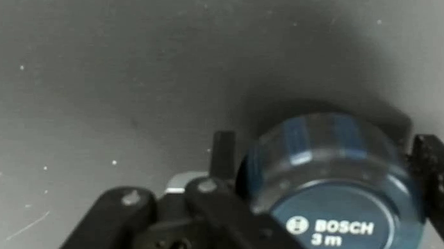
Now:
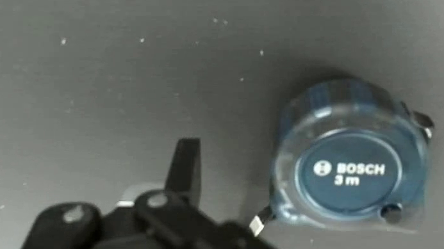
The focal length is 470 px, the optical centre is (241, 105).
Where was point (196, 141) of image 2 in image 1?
on the gripper
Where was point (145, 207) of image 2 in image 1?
on the gripper
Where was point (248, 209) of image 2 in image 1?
out of view
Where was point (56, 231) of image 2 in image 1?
on the gripper
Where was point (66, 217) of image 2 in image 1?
on the gripper
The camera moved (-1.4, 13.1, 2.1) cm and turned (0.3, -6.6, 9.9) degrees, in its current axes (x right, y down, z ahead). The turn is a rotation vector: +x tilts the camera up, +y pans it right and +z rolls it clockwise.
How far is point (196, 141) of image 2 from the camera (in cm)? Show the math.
Same point in image 1: it moves with the camera, so can't triangulate
Estimated depth ≈ 15.1 cm
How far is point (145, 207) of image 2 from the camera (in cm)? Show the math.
Same point in image 1: it moves with the camera, so can't triangulate
Estimated depth ≈ 11.2 cm
